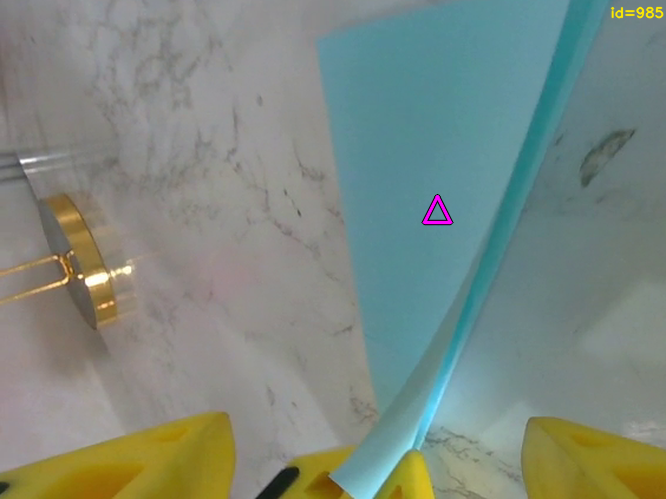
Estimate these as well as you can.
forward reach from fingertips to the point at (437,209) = 5.6 cm.
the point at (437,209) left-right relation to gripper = Right.
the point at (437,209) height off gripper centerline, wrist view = Up: 3.0 cm.
